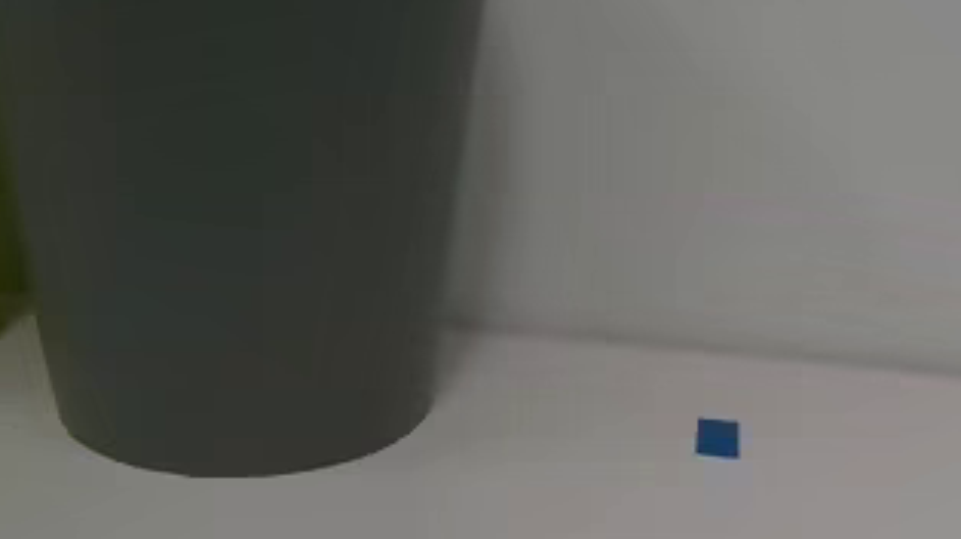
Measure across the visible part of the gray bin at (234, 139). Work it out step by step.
Physical span ≈ 16.1 cm
Edge pixels: (4, 135), (454, 180)
Span in pixels = √((454 - 4)² + (180 - 135)²) = 452 px
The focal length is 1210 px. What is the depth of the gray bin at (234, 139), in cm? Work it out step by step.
Distance = focal length × physical span / span in pixels = 1210 × 16.1 / 452 = 43.1 cm
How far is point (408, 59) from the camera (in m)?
0.424
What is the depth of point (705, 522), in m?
0.468
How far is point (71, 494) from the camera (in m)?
0.440
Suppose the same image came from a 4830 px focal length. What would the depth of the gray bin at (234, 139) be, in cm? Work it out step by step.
Distance = focal length × physical span / span in pixels = 4830 × 16.1 / 452 = 172.0 cm
